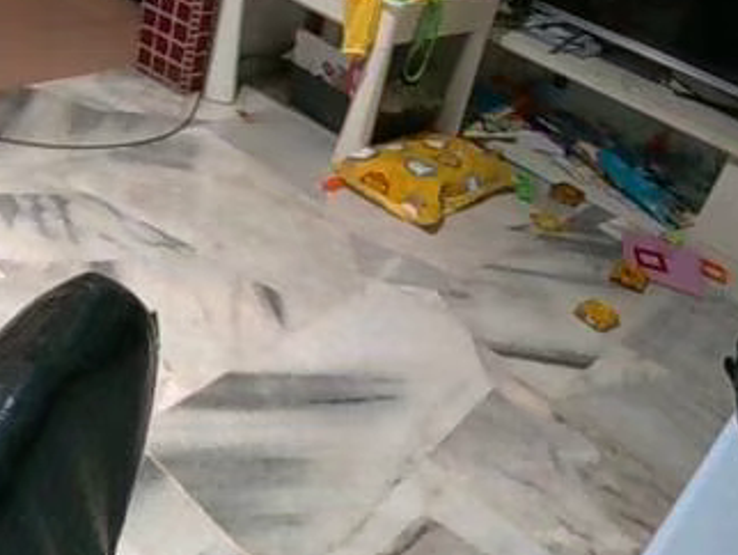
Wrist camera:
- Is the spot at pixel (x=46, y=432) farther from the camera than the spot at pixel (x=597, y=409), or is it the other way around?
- the spot at pixel (x=597, y=409)
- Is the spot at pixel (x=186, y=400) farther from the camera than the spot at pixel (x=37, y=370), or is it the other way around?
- the spot at pixel (x=186, y=400)
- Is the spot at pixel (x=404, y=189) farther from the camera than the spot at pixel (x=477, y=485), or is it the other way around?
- the spot at pixel (x=404, y=189)
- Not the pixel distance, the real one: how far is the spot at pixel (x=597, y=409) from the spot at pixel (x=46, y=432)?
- 147 cm
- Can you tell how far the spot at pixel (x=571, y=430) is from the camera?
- 141 cm
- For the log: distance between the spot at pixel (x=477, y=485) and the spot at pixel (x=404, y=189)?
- 74 cm
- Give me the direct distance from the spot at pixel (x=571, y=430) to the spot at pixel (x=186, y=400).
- 58 cm
